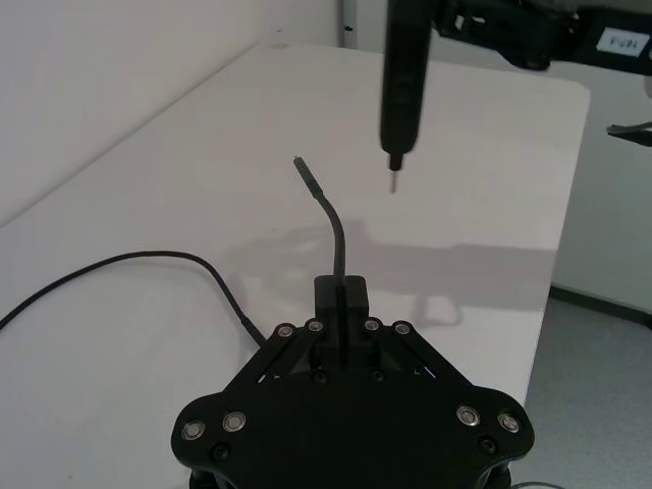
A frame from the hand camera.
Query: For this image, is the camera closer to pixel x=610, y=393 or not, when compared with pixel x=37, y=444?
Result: no
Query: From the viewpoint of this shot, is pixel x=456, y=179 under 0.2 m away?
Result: no
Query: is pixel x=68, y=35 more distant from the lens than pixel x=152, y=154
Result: no
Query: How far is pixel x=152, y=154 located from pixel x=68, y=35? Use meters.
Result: The Euclidean distance from pixel x=152, y=154 to pixel x=68, y=35 measures 0.143 m.
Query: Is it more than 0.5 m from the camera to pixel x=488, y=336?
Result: no
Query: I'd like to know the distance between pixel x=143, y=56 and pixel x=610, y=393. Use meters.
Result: A string stretched from pixel x=143, y=56 to pixel x=610, y=393 would measure 1.164 m.
